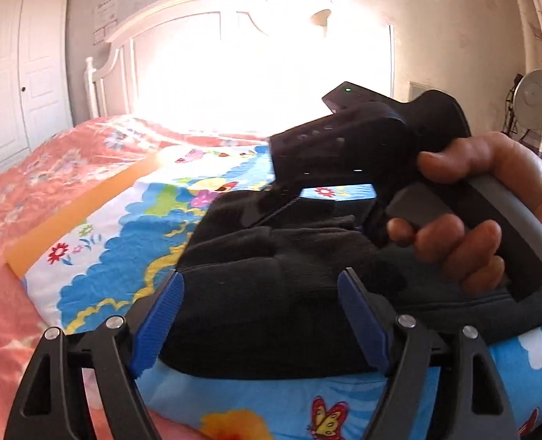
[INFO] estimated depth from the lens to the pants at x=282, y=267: 5.7 inches.
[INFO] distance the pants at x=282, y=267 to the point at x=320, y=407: 4.1 inches.
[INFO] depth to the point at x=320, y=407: 5.0 inches.
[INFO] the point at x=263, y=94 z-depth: 34.7 inches.
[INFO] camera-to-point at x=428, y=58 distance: 24.8 inches.
